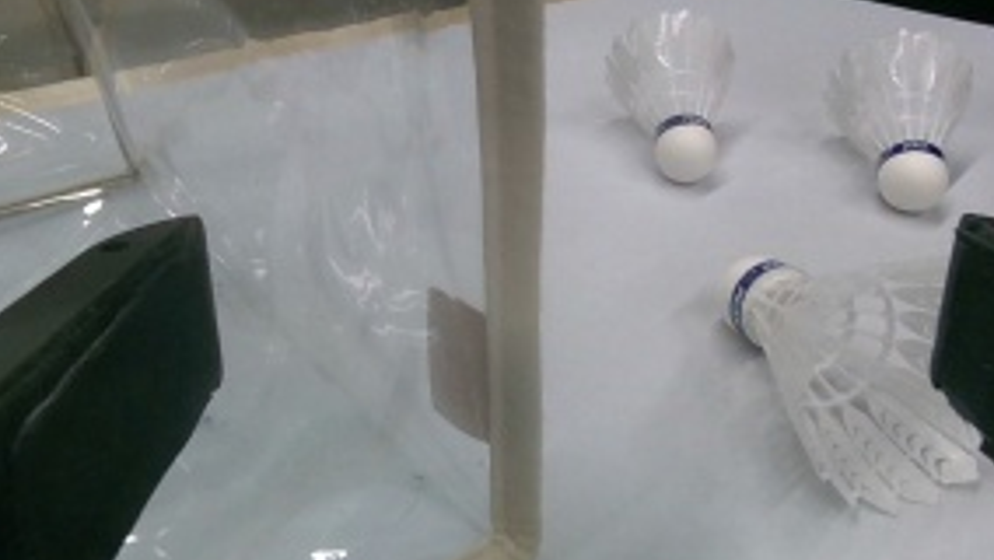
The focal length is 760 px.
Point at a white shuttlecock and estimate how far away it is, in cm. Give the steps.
Position in the image: (670, 64)
Edges: (609, 83), (720, 102)
Size in the image = sqrt((720 - 609)^2 + (102 - 83)^2) = 113 px
Actual size ≈ 5.2 cm
Depth = focal length * actual size / size in the image = 760 * 5.2 / 113 = 35.0 cm
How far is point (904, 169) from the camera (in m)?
0.302
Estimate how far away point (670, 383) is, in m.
0.219
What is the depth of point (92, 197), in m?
0.299
